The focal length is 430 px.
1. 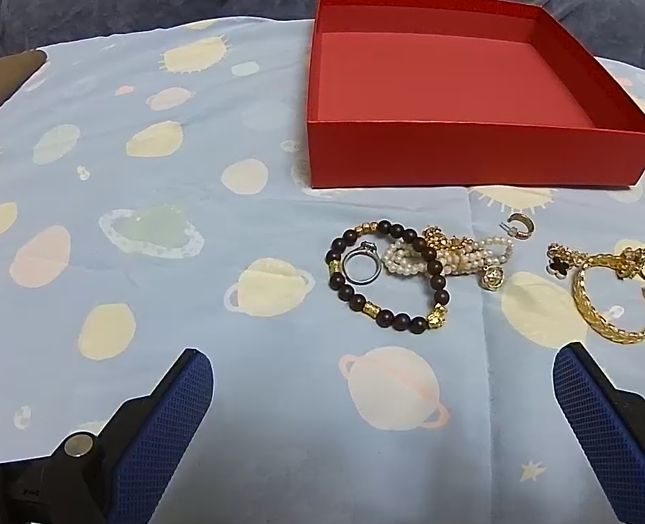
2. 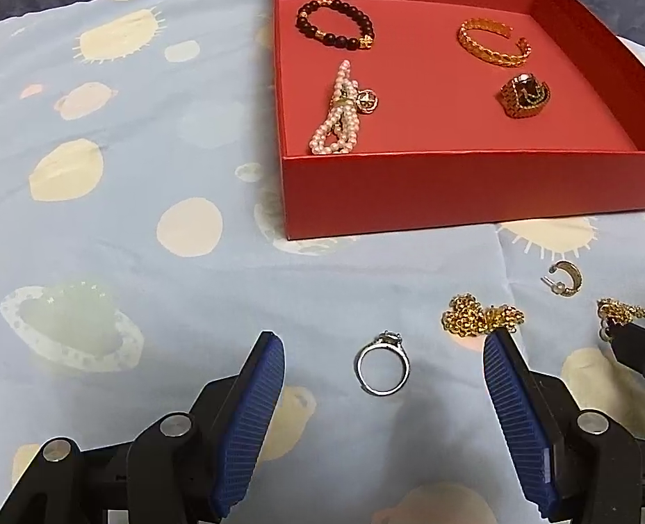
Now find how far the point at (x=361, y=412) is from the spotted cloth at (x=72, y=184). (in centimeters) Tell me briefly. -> Approximately 17.6 cm.
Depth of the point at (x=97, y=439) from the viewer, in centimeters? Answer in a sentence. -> It's roughly 13.4 cm from the lens.
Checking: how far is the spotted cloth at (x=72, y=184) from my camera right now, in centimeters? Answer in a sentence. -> The depth is 19.4 cm.
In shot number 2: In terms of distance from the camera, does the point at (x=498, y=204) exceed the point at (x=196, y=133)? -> No
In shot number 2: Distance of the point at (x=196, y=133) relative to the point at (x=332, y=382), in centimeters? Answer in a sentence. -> I get 14.6 cm.
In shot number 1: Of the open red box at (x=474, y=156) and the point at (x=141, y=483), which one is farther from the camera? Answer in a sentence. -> The more distant is the open red box at (x=474, y=156).
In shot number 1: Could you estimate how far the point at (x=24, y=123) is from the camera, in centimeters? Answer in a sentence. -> The point at (x=24, y=123) sits about 32.7 cm away.
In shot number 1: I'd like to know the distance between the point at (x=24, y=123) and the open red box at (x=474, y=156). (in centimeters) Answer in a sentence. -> I'd say 39.8 cm.
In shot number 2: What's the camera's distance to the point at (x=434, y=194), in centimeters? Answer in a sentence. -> It's about 16.9 cm away.
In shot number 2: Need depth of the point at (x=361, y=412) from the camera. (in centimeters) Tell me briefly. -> 14.8 cm or so.
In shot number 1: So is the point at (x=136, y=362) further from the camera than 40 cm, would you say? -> No
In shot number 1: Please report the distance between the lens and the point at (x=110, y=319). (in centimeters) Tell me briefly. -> 20.6 cm from the camera.
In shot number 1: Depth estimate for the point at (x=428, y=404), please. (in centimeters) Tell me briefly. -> Roughly 17.9 cm.
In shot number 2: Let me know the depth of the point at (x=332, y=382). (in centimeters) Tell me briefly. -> Maybe 15.4 cm.
